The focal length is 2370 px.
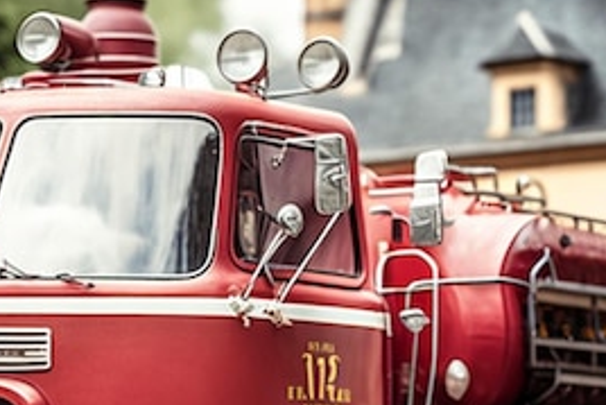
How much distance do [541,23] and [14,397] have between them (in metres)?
32.4

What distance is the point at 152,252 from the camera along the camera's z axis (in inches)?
378

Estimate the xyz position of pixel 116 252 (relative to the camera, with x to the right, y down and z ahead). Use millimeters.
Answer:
(-755, 201, 9595)

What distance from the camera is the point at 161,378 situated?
9.44 meters

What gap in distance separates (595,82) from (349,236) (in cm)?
2934

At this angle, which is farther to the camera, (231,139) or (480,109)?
(480,109)

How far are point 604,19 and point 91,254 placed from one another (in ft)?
103

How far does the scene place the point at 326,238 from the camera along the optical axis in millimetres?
10437

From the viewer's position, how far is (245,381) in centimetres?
966

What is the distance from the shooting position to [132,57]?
11.1 meters

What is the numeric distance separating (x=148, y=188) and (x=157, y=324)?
1.99 ft

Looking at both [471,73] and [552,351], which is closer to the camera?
[552,351]

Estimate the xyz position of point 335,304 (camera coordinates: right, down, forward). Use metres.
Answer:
(0.14, 0.44, 10.35)

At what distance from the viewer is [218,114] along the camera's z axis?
9.92m

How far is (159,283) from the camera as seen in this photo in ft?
31.2

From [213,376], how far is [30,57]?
213 cm

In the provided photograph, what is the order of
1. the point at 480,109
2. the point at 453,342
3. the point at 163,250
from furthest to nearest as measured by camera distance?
the point at 480,109 > the point at 453,342 > the point at 163,250

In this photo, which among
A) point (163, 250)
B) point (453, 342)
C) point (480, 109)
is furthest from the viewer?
point (480, 109)

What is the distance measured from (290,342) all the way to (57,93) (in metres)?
1.45

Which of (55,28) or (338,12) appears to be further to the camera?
(338,12)

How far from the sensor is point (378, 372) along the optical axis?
1074 centimetres

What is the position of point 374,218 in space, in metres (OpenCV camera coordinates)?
(0.35, 0.08, 11.84)

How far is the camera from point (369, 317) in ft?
35.0
